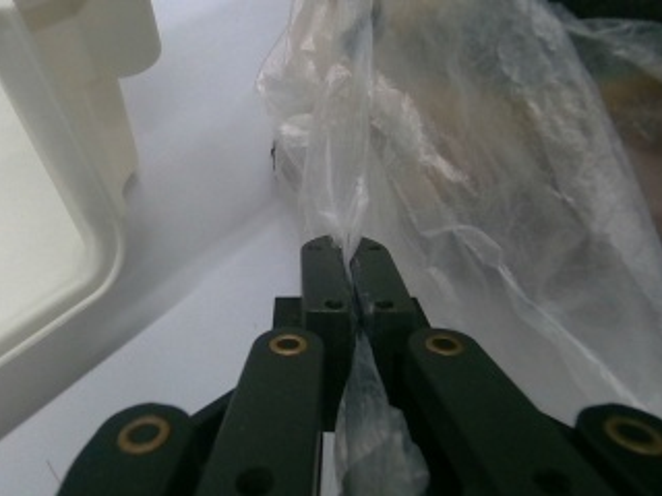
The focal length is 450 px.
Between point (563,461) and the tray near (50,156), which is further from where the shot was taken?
the tray near (50,156)
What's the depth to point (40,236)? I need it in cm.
13.1 cm
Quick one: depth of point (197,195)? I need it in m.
0.147 m
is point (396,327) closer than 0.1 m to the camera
yes
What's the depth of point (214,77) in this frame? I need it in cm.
17.6 cm
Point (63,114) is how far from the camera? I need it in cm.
7.9 cm
